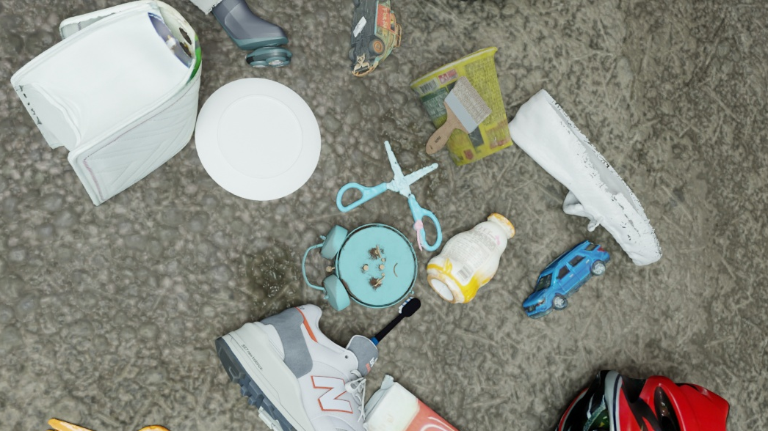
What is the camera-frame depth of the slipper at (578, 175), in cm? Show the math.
Edges: (520, 107), (650, 263)
Physical size across the line of sight ~ 24.0 cm
Size in pixels = sqrt((650 - 520)**2 + (263 - 107)**2) = 203 px
Focal length ~ 670 px
Depth = focal length * physical size / size in pixels = 670 * 24.0 / 203 = 79.2 cm
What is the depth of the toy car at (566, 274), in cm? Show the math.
Edges: (525, 313), (600, 246)
Physical size across the line of sight ~ 11.7 cm
Size in pixels = sqrt((600 - 525)**2 + (313 - 246)**2) = 101 px
Depth = focal length * physical size / size in pixels = 670 * 11.7 / 101 = 77.6 cm
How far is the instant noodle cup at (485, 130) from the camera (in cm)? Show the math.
Edges: (451, 61), (491, 154)
Physical size across the line of sight ~ 11.3 cm
Size in pixels = sqrt((491 - 451)**2 + (154 - 61)**2) = 101 px
Depth = focal length * physical size / size in pixels = 670 * 11.3 / 101 = 75.0 cm
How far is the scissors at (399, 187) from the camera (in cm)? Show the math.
Edges: (338, 191), (442, 241)
Physical size across the line of sight ~ 13.0 cm
Size in pixels = sqrt((442 - 338)**2 + (241 - 191)**2) = 115 px
Depth = focal length * physical size / size in pixels = 670 * 13.0 / 115 = 75.7 cm
